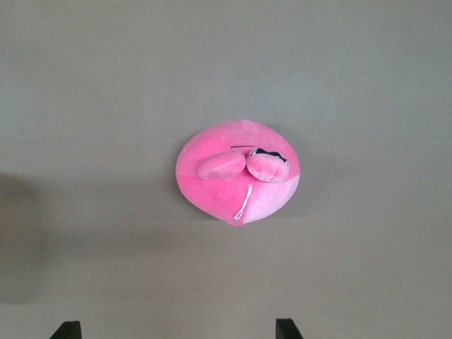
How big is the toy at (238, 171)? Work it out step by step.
True size ~ 17.0 cm
Edge pixels: (189, 141), (287, 200)
Size in the image = sqrt((287 - 189)**2 + (200 - 141)**2) = 114 px
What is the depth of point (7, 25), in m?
0.540
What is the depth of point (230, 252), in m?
0.616
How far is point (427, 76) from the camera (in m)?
0.542
